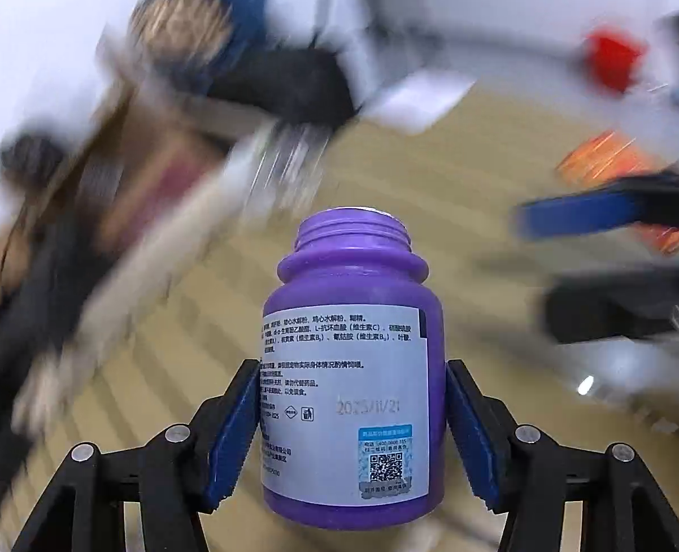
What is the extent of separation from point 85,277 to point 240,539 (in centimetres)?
26.8

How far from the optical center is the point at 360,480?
3.01 inches

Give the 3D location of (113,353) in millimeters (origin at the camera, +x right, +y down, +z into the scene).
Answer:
(-219, 74, 279)

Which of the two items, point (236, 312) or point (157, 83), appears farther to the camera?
point (157, 83)

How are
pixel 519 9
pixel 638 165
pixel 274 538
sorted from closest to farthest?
pixel 274 538 < pixel 638 165 < pixel 519 9

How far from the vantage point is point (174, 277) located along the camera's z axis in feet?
1.043

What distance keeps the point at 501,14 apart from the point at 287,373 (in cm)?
223.1

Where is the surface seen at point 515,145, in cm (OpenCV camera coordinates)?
(19.2, -14.4, 32.7)

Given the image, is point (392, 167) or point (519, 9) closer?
point (392, 167)

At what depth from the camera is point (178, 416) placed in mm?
230

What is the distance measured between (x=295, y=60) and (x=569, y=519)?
685mm

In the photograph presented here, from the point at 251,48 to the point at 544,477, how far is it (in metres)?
0.770

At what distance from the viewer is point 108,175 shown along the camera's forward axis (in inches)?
14.36

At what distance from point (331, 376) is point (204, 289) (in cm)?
24.6

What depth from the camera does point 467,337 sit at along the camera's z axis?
22.1 cm

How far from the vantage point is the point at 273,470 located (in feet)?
0.286

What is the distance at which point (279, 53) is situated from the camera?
0.555 m

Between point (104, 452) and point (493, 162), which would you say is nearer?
point (104, 452)

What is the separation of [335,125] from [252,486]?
0.368 m

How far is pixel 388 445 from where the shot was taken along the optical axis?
0.262 feet

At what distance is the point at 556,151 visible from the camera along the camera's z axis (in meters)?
0.311

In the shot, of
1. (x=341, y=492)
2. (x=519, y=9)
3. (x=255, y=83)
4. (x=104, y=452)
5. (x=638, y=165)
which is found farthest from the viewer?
(x=519, y=9)

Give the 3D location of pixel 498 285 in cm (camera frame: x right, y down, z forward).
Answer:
(11.7, 0.7, 23.7)
